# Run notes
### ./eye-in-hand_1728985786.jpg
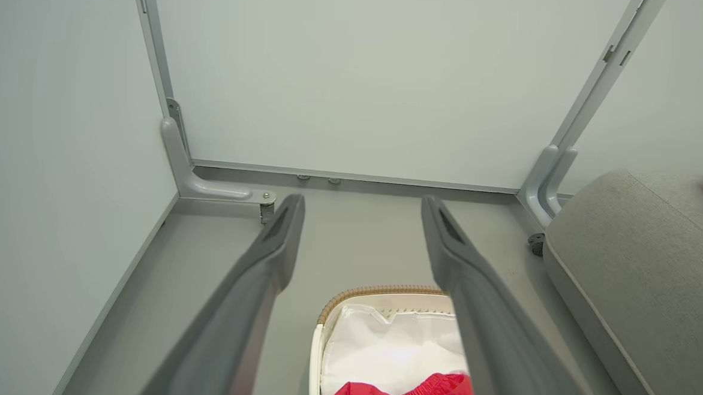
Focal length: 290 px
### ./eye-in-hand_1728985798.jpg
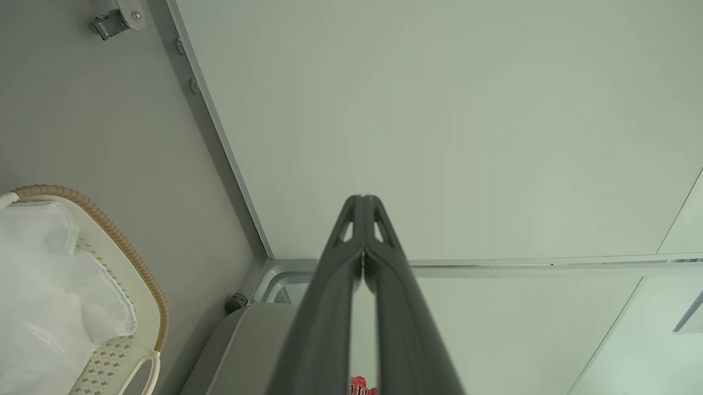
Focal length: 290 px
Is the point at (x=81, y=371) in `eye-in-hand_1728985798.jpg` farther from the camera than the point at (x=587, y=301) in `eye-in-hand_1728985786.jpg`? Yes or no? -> no
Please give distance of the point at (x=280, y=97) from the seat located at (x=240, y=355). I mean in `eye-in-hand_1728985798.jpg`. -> 63.2 centimetres
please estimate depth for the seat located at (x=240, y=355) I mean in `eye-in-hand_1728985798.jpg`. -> 68.5 centimetres
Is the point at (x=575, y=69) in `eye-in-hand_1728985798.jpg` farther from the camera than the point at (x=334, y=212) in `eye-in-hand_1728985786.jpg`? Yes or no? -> no
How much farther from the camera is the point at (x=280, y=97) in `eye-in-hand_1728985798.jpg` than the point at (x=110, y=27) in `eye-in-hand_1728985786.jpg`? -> 28.5 centimetres
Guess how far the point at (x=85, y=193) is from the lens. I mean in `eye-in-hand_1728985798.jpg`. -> 49.3 centimetres
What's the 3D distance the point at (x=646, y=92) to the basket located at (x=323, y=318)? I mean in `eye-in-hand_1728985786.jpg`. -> 98.8 centimetres
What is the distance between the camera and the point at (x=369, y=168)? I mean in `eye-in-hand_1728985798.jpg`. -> 78.4 centimetres
